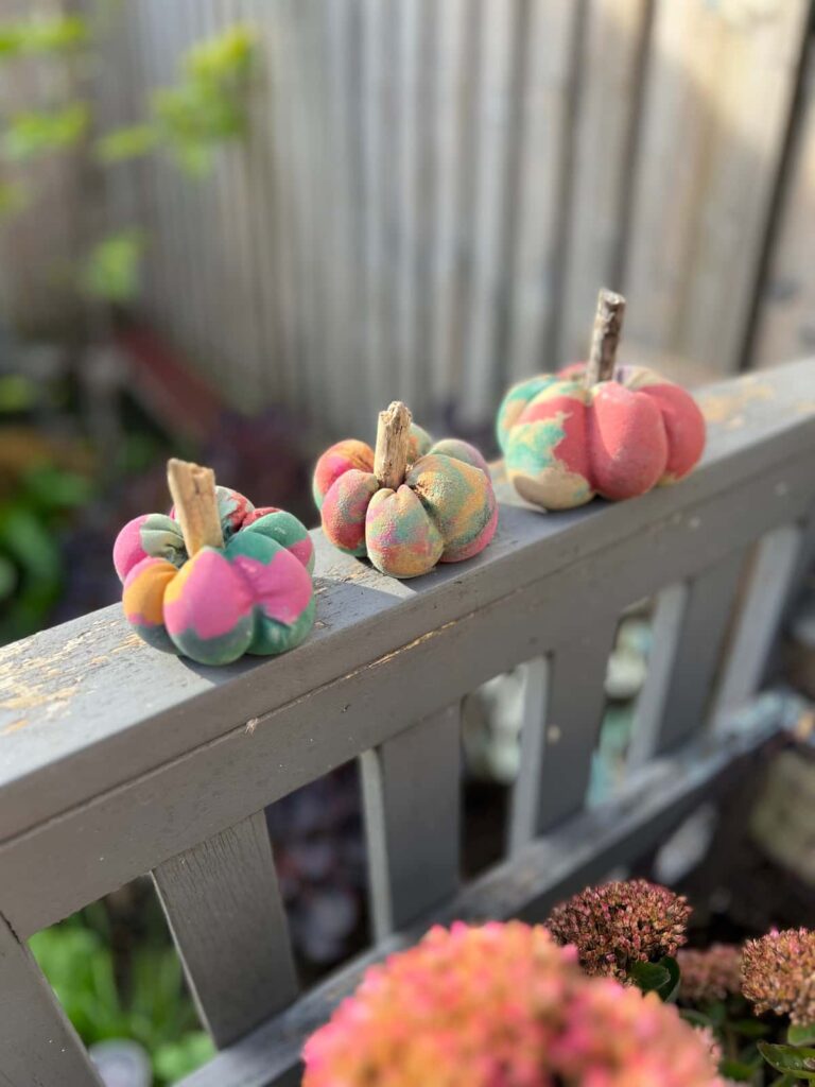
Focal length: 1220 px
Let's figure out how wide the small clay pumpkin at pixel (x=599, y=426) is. I'd say 81 mm.
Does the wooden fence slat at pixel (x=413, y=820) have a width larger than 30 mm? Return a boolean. True
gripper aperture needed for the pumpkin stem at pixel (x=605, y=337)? That'd be about 11 mm.
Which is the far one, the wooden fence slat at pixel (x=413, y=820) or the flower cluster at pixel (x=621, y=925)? I'd go with the wooden fence slat.
